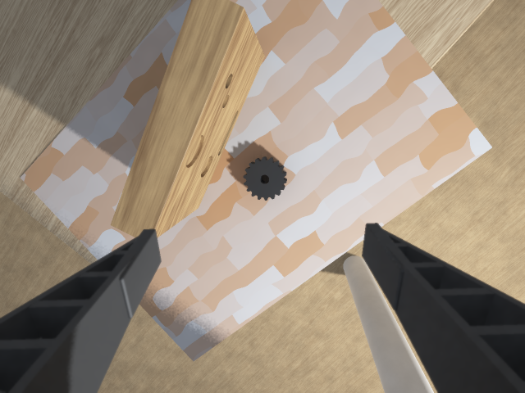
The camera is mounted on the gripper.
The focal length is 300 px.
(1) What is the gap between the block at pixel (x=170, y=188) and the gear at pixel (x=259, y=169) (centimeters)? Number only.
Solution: 3.9
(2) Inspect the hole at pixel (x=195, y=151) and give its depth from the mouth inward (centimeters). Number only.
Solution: 0.3
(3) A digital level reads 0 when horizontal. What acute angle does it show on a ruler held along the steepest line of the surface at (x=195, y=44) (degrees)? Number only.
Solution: 0
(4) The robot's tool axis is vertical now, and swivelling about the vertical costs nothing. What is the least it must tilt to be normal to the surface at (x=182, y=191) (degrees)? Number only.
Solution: 90
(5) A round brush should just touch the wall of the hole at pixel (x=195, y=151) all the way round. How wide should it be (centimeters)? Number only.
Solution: 3.4
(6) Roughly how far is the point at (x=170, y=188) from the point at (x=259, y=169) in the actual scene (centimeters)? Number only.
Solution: 13.7
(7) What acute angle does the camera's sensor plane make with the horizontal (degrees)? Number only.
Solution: 14
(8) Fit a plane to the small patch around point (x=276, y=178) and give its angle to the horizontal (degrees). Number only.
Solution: 0
